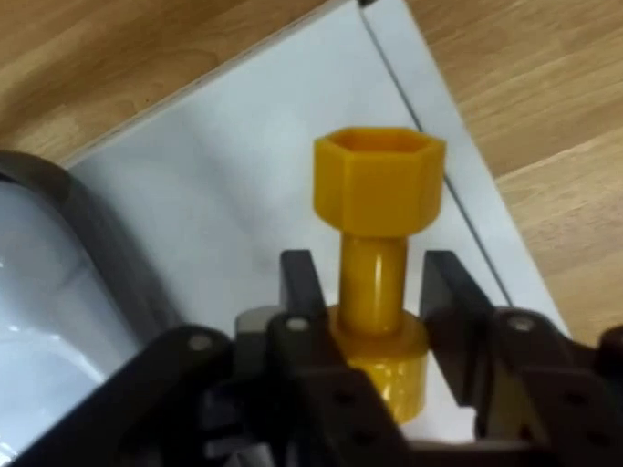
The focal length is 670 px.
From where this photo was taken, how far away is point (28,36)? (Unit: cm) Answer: 30.0 cm
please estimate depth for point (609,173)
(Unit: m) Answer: 0.304 m
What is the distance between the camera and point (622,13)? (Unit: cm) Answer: 28.0 cm
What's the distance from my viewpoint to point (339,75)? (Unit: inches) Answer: 7.1 in
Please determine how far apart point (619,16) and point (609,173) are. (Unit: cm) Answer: 6.6 cm
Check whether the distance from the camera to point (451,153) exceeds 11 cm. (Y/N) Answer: Y
